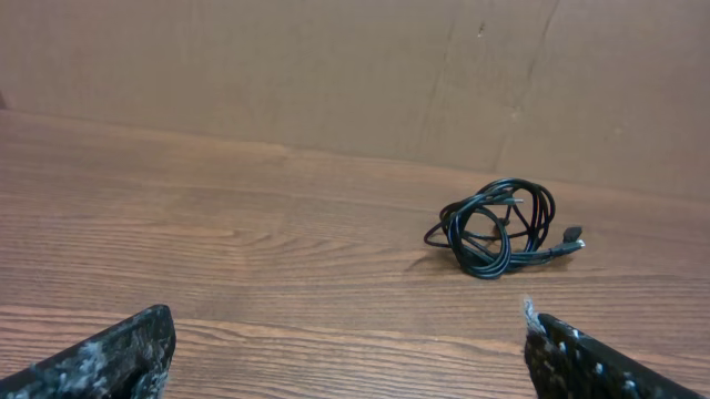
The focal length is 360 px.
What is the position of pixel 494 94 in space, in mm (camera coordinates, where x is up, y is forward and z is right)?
(172, 586, 225)

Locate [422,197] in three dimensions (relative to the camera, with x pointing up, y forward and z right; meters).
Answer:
(0.003, 0.523, 0.095)

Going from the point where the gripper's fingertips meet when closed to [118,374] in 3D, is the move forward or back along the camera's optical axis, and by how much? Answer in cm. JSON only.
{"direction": "back", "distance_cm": 2.2}

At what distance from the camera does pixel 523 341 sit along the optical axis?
1.046 ft

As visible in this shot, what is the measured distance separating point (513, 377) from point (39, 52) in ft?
2.417

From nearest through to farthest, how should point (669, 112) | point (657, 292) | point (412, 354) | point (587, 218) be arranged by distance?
point (412, 354) < point (657, 292) < point (587, 218) < point (669, 112)

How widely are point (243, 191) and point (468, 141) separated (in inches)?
15.20

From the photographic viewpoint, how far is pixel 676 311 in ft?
1.274

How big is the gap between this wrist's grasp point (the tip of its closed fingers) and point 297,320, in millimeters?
223

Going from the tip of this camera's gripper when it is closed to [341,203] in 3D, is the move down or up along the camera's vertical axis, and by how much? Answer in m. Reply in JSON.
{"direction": "up", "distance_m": 0.029}

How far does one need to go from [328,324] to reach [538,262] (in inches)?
10.24

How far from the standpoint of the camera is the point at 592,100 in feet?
1.956

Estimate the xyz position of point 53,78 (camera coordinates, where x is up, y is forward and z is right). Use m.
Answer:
(0.187, 0.548, -0.464)

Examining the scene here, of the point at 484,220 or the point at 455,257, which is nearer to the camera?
the point at 455,257

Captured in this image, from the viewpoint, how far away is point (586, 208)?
0.579m

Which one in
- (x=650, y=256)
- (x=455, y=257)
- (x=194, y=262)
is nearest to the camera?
(x=194, y=262)

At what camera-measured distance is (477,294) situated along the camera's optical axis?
364 mm

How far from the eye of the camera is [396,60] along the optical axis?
1.820 ft

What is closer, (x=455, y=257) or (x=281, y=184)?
(x=455, y=257)

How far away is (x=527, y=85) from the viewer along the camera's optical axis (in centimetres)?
58.1

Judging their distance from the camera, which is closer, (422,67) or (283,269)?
(283,269)

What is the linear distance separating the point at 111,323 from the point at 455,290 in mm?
302

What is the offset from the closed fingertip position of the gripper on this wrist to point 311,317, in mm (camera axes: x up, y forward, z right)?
(-67, 212, -37)

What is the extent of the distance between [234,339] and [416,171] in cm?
40.8

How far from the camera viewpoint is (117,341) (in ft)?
0.236

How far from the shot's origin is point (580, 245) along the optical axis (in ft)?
1.400

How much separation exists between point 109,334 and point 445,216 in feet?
1.139
